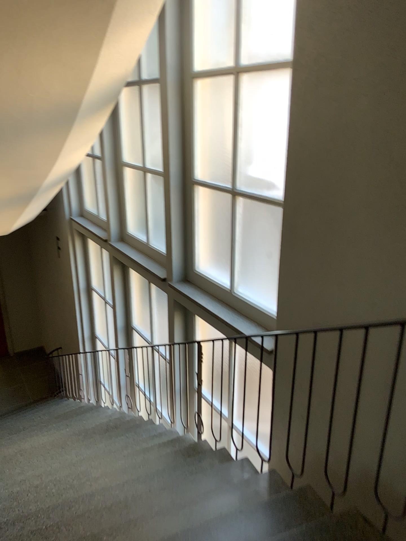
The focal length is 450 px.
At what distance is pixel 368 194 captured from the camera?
2.09m

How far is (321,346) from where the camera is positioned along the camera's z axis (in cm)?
253

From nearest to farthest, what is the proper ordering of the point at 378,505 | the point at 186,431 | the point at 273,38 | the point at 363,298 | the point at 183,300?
the point at 378,505, the point at 363,298, the point at 273,38, the point at 186,431, the point at 183,300

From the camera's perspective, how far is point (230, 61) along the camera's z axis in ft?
10.8

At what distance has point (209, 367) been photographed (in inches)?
129

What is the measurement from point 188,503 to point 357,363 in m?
1.14

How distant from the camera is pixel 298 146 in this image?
2.41m

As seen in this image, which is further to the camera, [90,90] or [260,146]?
[90,90]

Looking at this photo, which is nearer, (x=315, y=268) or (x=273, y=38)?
(x=315, y=268)

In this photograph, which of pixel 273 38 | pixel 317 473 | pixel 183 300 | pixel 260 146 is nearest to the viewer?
pixel 317 473

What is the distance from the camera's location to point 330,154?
226 centimetres

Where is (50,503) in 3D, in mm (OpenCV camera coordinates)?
(-922, 1454, 2730)

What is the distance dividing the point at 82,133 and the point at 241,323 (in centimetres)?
231

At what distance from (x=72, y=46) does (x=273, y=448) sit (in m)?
2.78

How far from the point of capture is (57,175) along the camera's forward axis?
195 inches

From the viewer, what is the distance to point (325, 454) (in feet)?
6.86

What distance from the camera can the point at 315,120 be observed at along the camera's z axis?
2.30 metres

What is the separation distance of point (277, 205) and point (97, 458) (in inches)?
95.7

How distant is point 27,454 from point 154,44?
3911mm

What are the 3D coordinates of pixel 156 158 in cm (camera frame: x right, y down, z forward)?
(-47, -109, 461)

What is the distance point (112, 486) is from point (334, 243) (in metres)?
2.03

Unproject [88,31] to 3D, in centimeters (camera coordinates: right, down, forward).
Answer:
(-71, -146, 281)

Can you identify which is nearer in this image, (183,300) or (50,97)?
(50,97)
